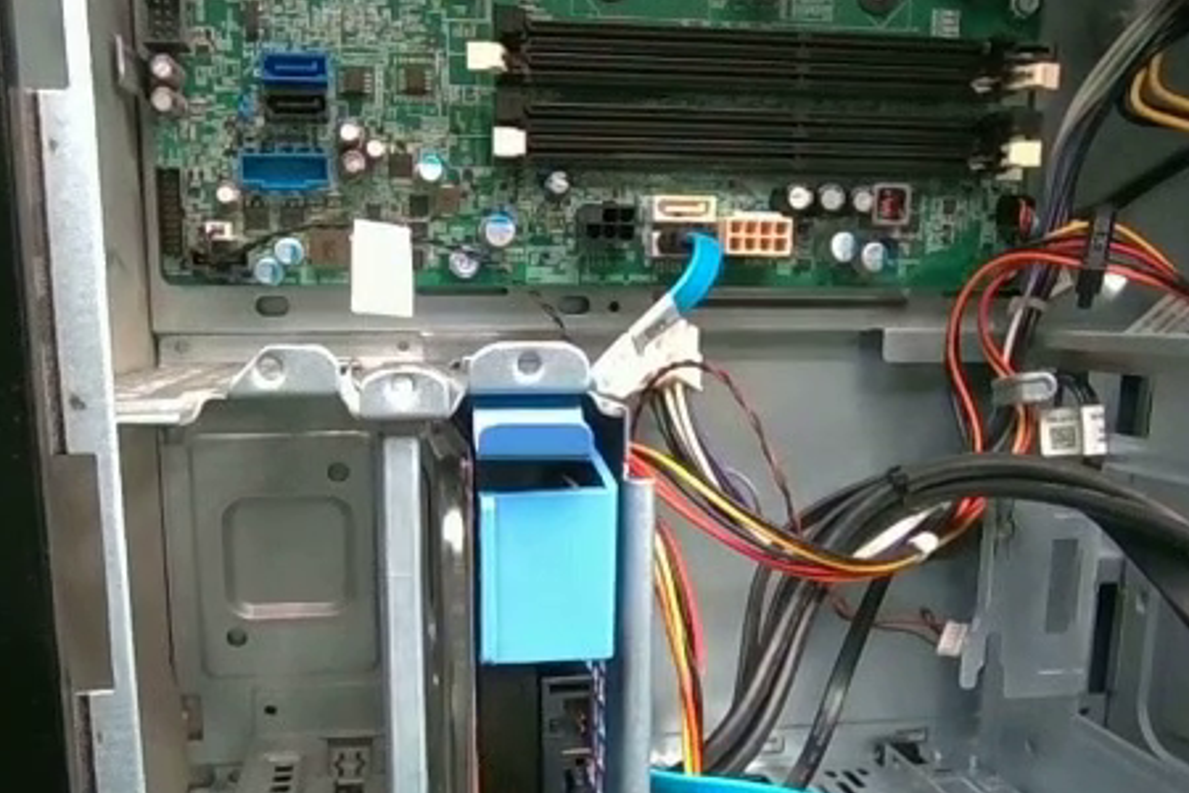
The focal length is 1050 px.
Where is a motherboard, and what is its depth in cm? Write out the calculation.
Location: (556, 67)
Edge pixels: (146, 77), (1044, 77)
Apparent size = 1044 - 146 = 898 px
Physical size ≈ 23.8 cm
Distance from the camera = focal length × physical size / apparent size = 1050 × 23.8 / 898 = 27.8 cm
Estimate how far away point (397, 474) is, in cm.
15.5
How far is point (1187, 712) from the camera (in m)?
0.273
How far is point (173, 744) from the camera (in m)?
0.284
